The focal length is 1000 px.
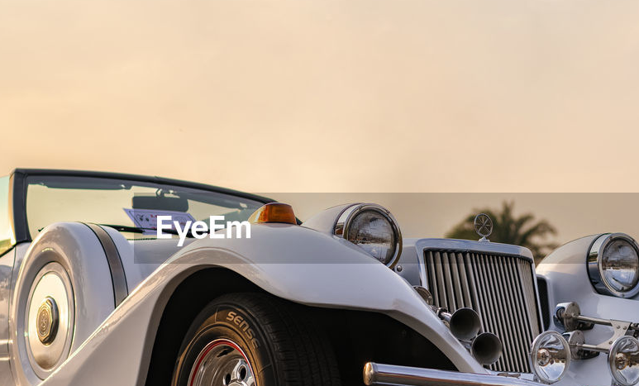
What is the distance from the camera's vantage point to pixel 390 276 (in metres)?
3.68

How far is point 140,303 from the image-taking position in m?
4.07

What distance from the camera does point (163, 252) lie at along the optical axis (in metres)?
4.82

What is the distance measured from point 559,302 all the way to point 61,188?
2886 mm

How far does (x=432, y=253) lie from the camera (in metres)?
4.31

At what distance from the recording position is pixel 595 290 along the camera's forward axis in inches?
189

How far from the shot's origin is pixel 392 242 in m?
4.08

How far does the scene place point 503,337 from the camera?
434 centimetres

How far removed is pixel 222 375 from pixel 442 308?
98 cm

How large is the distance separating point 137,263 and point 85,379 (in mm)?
679

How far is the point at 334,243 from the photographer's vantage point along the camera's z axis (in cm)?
372

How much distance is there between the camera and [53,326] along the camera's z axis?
4.80 m

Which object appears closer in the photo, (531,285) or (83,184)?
(531,285)

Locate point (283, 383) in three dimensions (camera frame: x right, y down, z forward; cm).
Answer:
(-12, 65, 340)

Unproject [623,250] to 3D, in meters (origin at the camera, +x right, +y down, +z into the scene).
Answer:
(1.48, 0.28, 4.93)

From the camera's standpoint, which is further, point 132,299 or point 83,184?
point 83,184

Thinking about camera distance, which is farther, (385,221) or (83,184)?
(83,184)

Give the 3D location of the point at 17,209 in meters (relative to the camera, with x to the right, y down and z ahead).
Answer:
(-1.70, 0.09, 5.60)

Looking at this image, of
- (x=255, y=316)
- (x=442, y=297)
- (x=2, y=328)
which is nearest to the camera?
(x=255, y=316)

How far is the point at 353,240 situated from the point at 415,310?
51 cm

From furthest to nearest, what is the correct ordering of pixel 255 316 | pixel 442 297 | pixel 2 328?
pixel 2 328 → pixel 442 297 → pixel 255 316

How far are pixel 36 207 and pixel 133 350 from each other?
1.87m

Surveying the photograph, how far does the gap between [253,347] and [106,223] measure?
213 cm
